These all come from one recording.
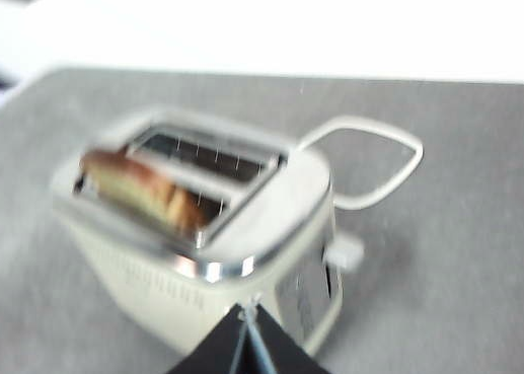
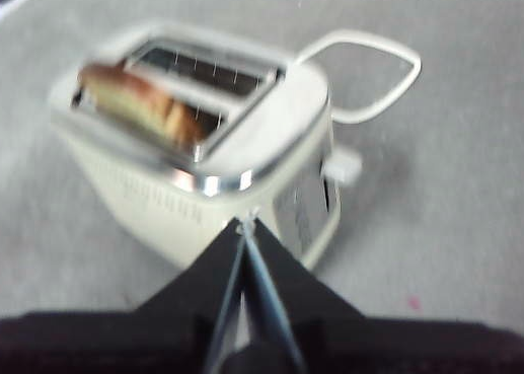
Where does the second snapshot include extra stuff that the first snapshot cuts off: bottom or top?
Bottom
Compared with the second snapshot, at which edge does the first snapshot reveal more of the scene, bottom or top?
Top
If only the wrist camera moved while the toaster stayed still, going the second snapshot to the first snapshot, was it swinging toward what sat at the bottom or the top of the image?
The top
